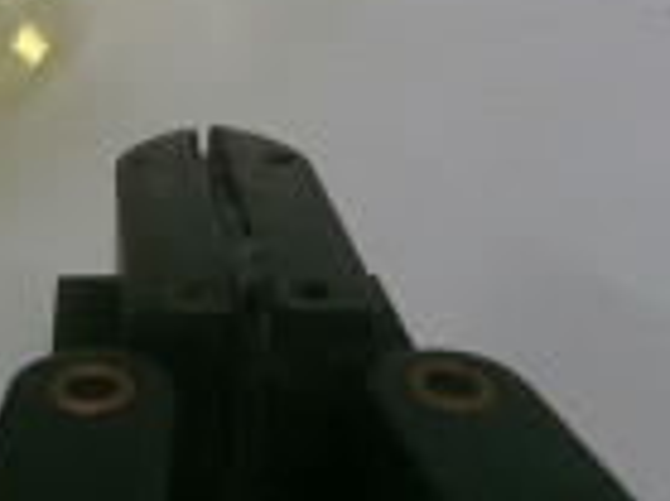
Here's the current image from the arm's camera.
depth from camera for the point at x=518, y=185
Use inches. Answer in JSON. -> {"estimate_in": 6.6}
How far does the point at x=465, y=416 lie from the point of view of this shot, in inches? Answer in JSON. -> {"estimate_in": 2.9}
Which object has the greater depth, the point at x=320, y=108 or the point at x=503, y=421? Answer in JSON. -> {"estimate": "point at x=320, y=108"}
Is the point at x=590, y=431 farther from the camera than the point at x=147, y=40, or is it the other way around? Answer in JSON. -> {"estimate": "point at x=147, y=40"}
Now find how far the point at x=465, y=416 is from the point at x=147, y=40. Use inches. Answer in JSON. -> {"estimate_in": 4.8}
